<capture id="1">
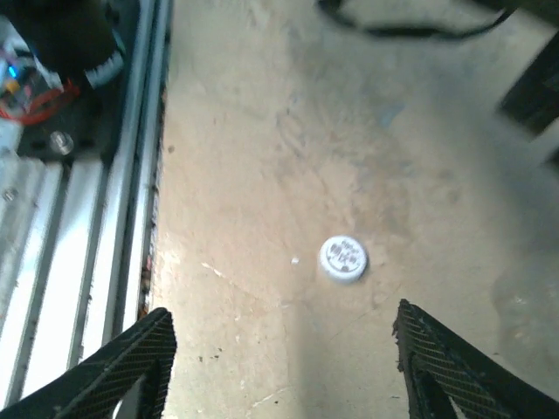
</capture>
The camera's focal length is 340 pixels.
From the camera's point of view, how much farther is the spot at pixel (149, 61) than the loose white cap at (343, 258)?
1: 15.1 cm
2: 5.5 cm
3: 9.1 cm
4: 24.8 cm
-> 3
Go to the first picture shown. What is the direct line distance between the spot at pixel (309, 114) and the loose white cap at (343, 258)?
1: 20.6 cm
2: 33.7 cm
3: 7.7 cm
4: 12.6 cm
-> 4
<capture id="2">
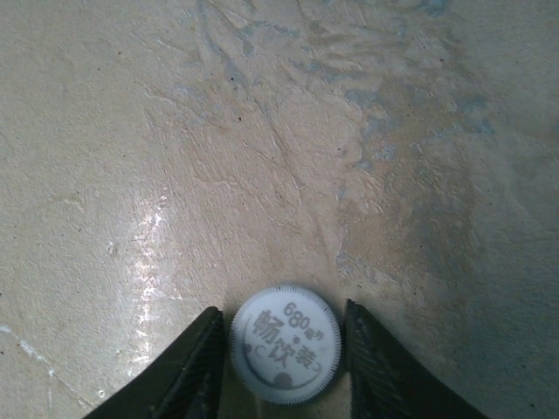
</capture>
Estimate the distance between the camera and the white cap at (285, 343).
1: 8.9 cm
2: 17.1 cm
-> 1
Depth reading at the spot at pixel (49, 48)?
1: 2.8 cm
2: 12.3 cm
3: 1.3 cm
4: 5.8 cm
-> 2
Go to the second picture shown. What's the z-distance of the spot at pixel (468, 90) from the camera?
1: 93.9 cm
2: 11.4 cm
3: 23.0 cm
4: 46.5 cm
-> 2
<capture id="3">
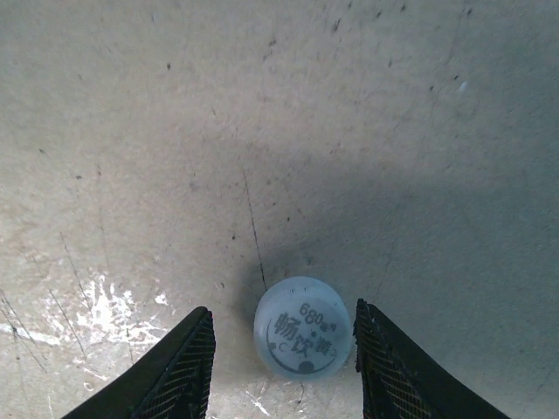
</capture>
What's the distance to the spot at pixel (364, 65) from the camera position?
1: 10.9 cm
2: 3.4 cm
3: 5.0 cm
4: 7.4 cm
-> 1
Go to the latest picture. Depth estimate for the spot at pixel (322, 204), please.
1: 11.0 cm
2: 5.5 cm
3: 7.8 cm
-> 1
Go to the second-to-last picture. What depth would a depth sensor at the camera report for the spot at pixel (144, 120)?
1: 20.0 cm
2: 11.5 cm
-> 2
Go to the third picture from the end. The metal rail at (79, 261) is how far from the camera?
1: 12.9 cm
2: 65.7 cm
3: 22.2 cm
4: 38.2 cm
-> 3
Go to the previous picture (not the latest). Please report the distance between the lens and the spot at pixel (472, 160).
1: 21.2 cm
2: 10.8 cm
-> 2
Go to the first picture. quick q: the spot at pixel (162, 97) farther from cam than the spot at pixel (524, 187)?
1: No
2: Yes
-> 2
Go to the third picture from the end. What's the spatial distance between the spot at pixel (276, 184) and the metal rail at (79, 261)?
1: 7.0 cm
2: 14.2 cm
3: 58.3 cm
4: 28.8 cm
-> 2
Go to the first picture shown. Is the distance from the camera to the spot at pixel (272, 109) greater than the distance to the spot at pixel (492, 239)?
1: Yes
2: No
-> 1
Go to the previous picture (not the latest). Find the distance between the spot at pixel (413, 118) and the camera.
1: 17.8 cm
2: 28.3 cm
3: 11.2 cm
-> 3
